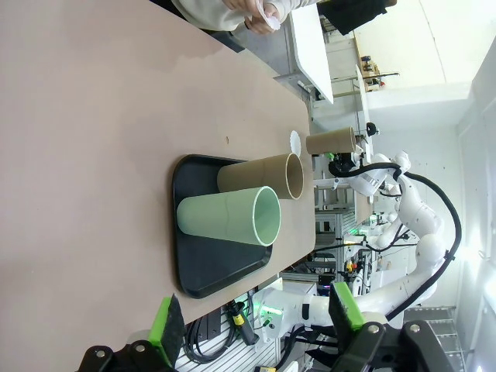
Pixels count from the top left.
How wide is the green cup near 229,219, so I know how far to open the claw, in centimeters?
7.1 cm
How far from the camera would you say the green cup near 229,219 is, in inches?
15.6 in
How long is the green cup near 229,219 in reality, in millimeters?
172 mm
